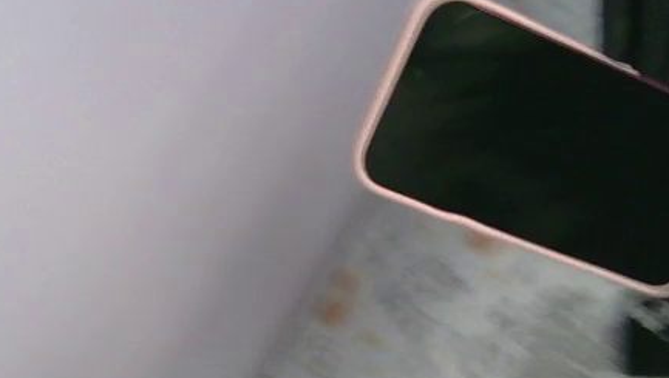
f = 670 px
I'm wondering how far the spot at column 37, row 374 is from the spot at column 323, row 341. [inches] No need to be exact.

13 inches

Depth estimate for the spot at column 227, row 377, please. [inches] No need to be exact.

27 inches

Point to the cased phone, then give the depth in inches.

column 555, row 142, 11 inches

